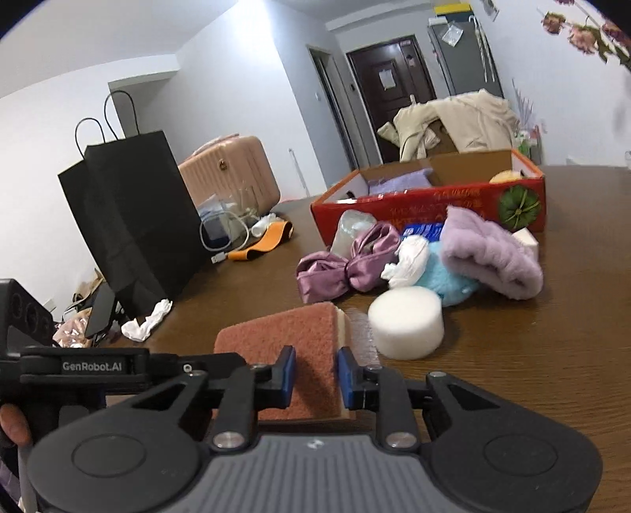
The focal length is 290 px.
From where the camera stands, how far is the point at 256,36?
209.9cm

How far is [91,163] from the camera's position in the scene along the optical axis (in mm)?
353

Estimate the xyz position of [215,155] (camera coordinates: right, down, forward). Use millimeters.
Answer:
(-254, -322, 646)

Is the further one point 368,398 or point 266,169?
point 266,169

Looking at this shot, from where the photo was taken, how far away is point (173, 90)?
2771 millimetres

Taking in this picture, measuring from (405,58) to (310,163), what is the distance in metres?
2.68

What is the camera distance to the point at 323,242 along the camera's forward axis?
471 mm

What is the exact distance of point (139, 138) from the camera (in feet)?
1.51

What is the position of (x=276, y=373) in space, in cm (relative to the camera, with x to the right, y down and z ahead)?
(-1.5, 3.2, 10.2)

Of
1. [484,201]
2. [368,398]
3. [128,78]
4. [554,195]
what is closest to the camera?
[368,398]

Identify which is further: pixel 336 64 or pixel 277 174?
pixel 336 64

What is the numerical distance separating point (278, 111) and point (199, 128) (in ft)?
3.72

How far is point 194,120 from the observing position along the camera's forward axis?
9.661 ft

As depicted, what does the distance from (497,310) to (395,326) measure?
0.325 feet

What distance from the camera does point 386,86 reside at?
3.74m

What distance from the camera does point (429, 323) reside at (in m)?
0.20

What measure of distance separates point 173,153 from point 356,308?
4.07m

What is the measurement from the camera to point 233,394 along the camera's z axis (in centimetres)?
7.7

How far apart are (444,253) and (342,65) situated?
471.4cm

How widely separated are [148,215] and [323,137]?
9.455 feet

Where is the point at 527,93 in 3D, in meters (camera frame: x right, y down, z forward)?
(1.411, -1.292, 1.267)

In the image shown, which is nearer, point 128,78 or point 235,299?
point 235,299

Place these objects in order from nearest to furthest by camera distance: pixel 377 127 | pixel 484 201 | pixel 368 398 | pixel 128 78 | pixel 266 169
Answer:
pixel 368 398 → pixel 484 201 → pixel 266 169 → pixel 128 78 → pixel 377 127
